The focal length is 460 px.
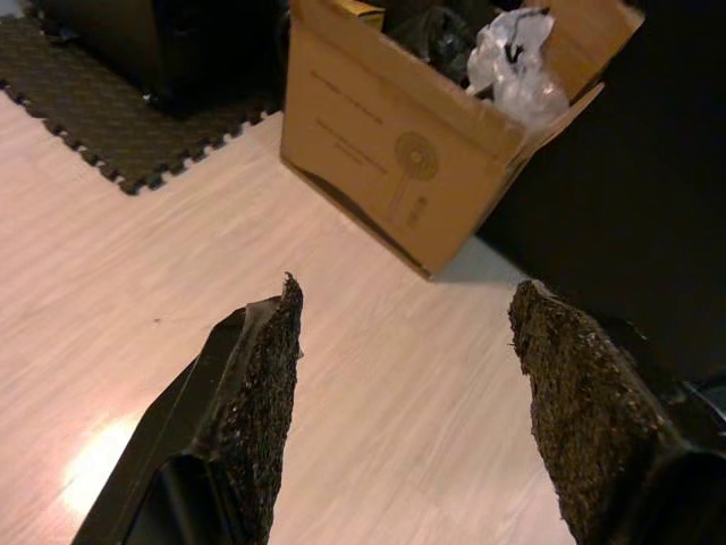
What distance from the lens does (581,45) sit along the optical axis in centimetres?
63.4

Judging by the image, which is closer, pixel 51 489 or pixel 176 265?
pixel 51 489

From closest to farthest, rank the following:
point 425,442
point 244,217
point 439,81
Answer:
point 439,81, point 425,442, point 244,217

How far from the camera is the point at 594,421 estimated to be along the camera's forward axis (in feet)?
0.235

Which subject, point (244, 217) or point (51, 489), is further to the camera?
point (244, 217)

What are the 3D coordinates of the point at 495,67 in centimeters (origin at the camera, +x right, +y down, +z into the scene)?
(17.0, -25.3, 59.3)

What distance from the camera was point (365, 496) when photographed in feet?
2.287

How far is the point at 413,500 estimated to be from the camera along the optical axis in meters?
0.709

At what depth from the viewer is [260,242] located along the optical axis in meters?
0.882

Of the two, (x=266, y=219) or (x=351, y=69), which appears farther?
(x=266, y=219)

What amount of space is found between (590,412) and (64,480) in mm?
762

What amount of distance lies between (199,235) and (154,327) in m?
0.189

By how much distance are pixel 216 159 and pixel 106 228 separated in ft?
0.817

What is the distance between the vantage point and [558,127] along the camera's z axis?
0.595 meters

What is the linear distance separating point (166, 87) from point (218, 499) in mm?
978

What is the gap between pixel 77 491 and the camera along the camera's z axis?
2.064 feet

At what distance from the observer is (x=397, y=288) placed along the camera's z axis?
89.1 cm

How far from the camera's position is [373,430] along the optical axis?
2.459 ft

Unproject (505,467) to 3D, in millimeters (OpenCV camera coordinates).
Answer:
(237, 331, 765)

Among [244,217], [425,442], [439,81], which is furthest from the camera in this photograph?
[244,217]

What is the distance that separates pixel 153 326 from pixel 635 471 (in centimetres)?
80.3

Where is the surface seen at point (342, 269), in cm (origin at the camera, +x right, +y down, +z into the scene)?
(-3.7, 0.7, 88.8)

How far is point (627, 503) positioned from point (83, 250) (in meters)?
0.912
